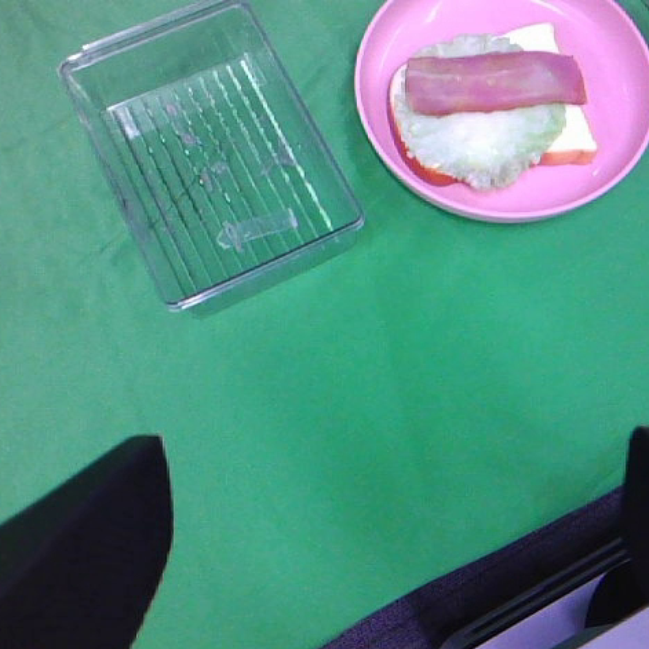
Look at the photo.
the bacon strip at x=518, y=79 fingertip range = 16.0 inches.
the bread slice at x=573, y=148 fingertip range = 15.5 inches.
